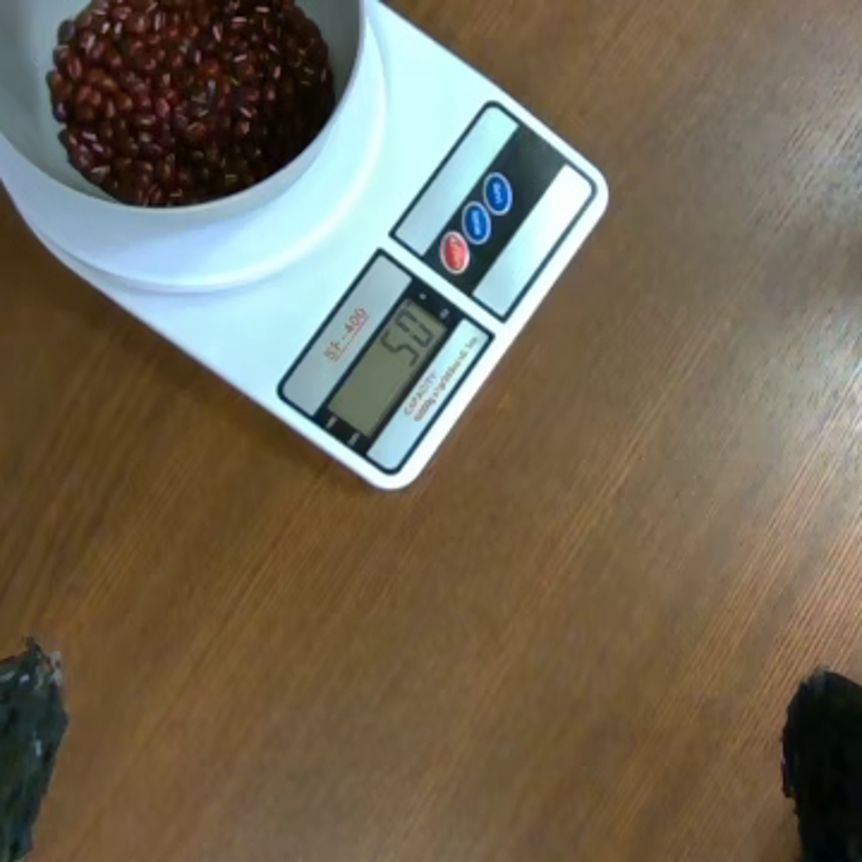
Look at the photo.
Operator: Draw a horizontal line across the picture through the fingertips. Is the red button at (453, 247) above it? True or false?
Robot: true
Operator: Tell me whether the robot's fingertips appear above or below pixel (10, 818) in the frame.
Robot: above
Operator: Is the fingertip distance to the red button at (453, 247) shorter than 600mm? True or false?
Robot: true
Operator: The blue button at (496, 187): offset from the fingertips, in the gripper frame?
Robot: 23mm to the right / 24mm up / 244mm forward
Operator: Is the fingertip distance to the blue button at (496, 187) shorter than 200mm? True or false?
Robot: false
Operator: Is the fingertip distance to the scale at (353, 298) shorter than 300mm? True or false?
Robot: true
